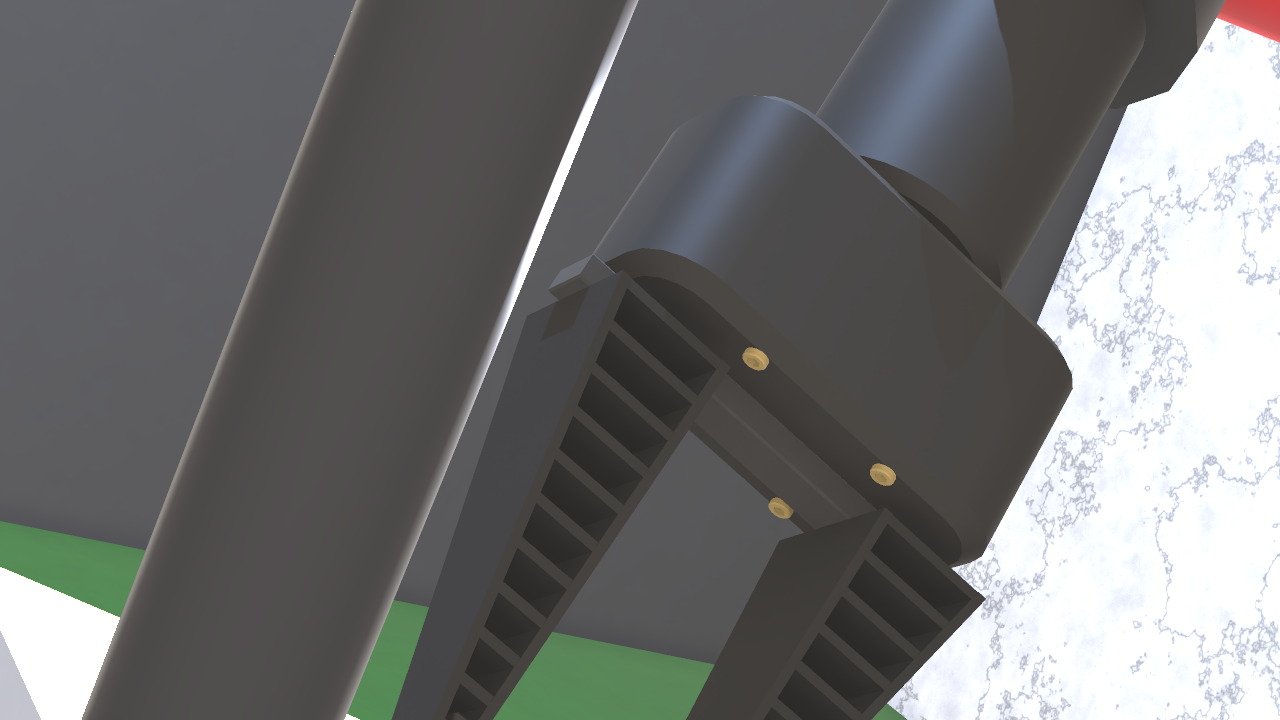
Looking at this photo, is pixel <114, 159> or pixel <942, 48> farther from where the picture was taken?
pixel <114, 159>
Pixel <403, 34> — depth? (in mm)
831
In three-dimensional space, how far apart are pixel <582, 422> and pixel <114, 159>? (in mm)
3321
